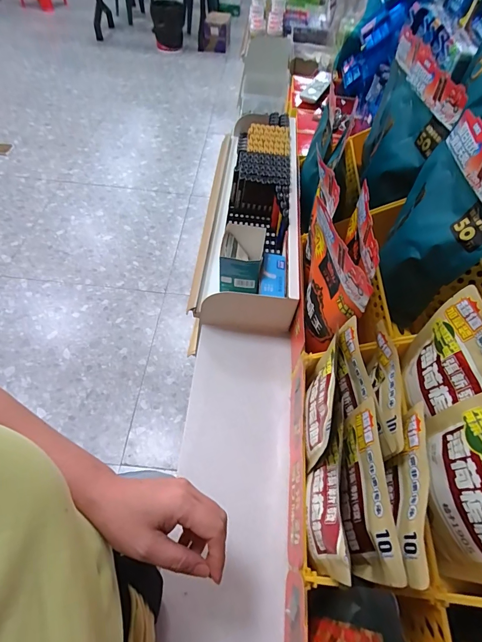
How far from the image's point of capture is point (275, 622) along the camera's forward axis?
0.388 m

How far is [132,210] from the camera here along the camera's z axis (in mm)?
2045

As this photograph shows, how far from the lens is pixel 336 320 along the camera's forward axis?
0.416m

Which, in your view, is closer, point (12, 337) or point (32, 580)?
point (32, 580)

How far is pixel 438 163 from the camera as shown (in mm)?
441

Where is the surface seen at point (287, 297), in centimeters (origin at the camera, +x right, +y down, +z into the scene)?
(7.4, -3.8, 54.2)

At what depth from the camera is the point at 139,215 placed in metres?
2.016

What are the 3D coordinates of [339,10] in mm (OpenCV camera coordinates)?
(404, -1270, 1396)

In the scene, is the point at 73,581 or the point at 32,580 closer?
the point at 32,580

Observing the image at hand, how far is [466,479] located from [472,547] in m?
0.059

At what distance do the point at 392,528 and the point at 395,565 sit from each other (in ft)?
0.080

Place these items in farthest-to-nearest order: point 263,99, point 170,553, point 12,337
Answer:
point 12,337 → point 263,99 → point 170,553

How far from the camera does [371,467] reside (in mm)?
309

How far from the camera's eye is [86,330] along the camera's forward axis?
1.515 meters

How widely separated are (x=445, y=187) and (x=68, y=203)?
2063 millimetres

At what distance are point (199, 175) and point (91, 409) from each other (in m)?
1.685

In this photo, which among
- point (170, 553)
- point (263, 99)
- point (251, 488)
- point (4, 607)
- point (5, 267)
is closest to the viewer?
point (4, 607)

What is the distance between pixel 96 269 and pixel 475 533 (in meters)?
1.742

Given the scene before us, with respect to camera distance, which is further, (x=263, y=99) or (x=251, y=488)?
(x=263, y=99)

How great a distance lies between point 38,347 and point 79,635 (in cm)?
148.4

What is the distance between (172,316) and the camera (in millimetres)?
1583

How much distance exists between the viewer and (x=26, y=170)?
217.2 cm

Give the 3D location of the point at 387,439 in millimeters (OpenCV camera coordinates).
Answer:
(137, 111, 319)
